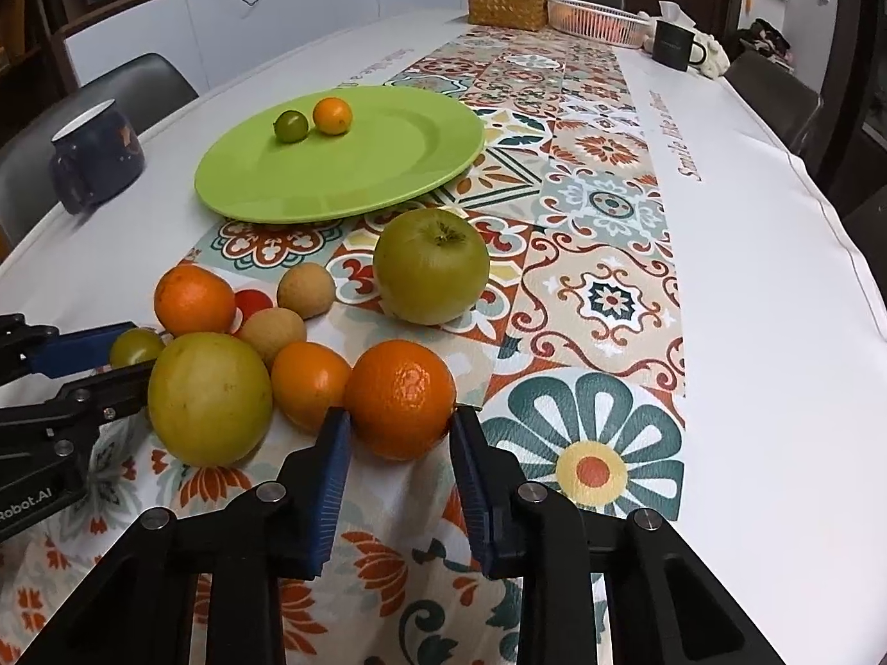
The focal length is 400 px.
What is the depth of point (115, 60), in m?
0.643
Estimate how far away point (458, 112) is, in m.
0.286
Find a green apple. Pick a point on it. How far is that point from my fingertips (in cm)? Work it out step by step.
Where the fingertips would meet: pixel (403, 420), depth ≈ 12.9 cm
Green apple: pixel (431, 267), depth ≈ 14.7 cm
Forward = object depth - fingertip depth = 14.7 - 12.9 = 1.8 cm
Right of the fingertips ≈ 1.1 cm
Down from the fingertips ≈ -5.3 cm
Total distance = sqrt(forward^2 + right^2 + down^2) = sqrt(1.8^2 + 1.1^2 + (-5.3)^2) = 5.7 cm
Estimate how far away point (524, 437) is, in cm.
14.1
